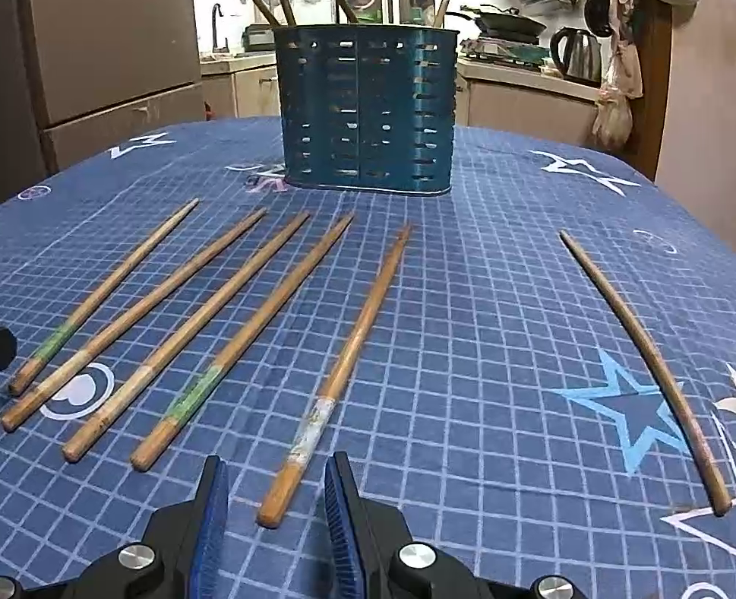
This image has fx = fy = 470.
Of the point at (557, 123) and the point at (611, 270), which is a longer way from the camera?
Answer: Seen from the camera, of the point at (557, 123) and the point at (611, 270) the further one is the point at (557, 123).
what depth is the chopstick near (336, 378) at
Answer: Looking through the camera, the chopstick near (336, 378) is about 177 millimeters away.
Find out if the point at (28, 503) is farther than 50 millimeters from the camera
Answer yes or no.
Answer: yes
Which is further into the scene, the point at (428, 315) or the point at (180, 127)?
Answer: Out of the point at (428, 315) and the point at (180, 127), the one further from the camera is the point at (180, 127).
Find which of the point at (128, 151) and the point at (601, 369) lies farther from the camera.
Answer: Of the point at (128, 151) and the point at (601, 369), the one farther from the camera is the point at (128, 151).
How far is it from the point at (557, 123) over to the chopstick near (336, 378)?
Answer: The distance of the point at (557, 123) from the chopstick near (336, 378) is about 1530 millimeters.
